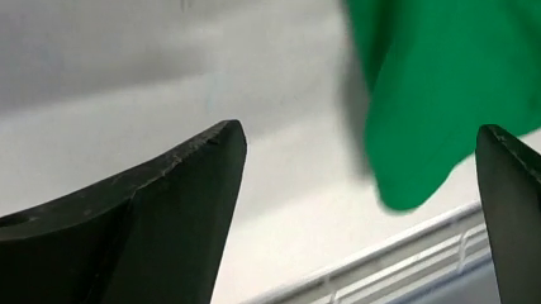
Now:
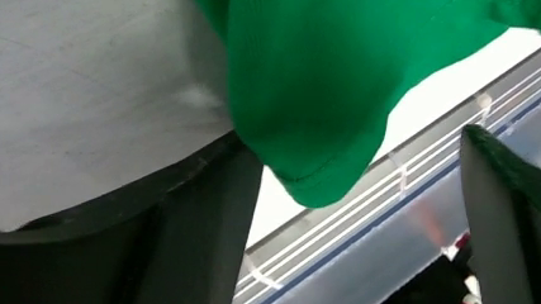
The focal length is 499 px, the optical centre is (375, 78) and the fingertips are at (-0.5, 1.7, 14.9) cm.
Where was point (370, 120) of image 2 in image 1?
[441, 154]
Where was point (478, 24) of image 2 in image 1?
[522, 110]
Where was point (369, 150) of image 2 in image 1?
[437, 176]
